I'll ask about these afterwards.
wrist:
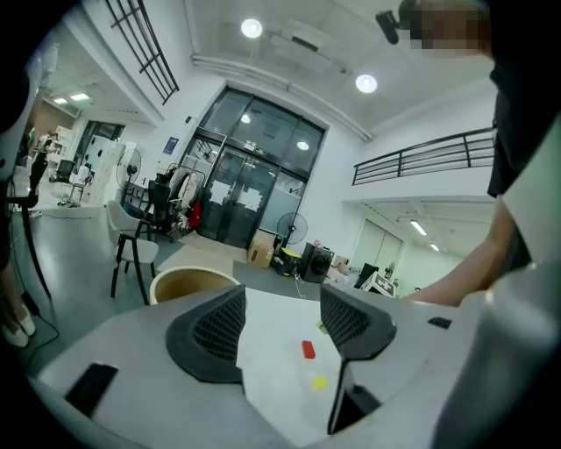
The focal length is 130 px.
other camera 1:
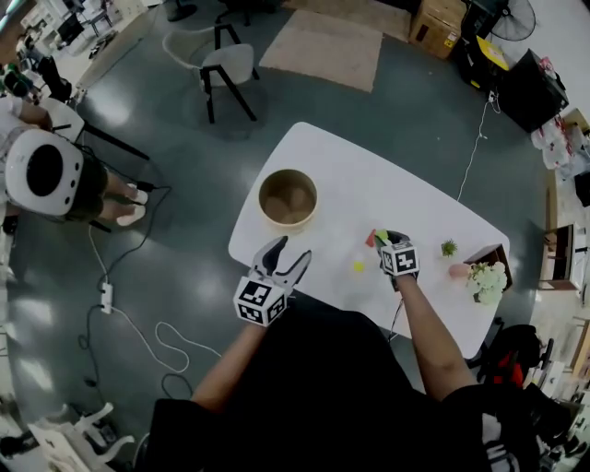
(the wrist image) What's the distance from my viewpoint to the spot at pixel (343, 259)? 4.09 m.
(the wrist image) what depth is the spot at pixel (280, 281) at 2.50 m.
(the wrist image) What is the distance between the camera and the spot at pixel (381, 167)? 2.92 m.
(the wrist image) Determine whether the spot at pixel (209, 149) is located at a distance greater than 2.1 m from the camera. Yes.
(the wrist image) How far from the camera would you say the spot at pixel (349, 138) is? 3.81 m.
